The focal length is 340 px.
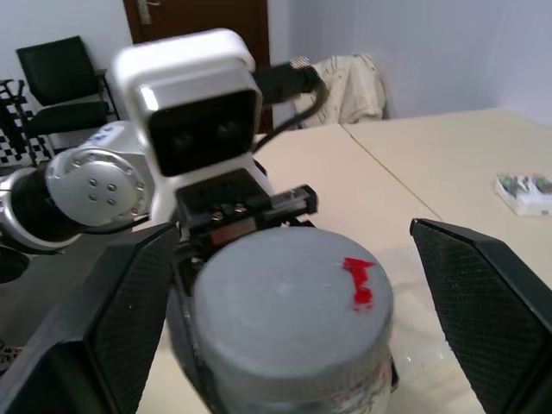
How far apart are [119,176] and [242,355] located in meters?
0.169

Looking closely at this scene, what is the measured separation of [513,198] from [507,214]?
0.020 metres

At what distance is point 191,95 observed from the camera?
10.7 cm

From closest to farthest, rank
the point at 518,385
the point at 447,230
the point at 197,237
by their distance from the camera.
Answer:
the point at 518,385
the point at 447,230
the point at 197,237

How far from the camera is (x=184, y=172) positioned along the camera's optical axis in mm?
139

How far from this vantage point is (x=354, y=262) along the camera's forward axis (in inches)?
3.20

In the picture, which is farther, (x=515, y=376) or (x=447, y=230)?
(x=447, y=230)

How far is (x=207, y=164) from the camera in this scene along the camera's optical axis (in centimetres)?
14.1

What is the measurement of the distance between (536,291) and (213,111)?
10.0 centimetres

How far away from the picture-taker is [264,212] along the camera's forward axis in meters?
0.136

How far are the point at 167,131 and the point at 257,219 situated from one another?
0.154ft

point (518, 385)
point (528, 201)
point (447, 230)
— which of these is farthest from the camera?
point (528, 201)

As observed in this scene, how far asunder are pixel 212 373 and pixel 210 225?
63 millimetres

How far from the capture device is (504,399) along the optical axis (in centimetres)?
6.4

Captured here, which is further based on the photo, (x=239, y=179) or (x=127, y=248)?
(x=239, y=179)

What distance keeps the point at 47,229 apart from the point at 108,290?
0.208 m

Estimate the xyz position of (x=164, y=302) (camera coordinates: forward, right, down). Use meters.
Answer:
(0.082, -0.026, 0.023)

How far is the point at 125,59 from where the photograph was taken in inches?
4.07

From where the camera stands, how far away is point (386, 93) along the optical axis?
112.8 centimetres

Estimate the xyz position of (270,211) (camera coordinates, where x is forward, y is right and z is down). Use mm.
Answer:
(136, -1, 2)

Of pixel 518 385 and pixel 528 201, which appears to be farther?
pixel 528 201

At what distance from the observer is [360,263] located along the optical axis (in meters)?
0.081

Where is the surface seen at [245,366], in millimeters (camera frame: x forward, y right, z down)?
(64, -5, 31)
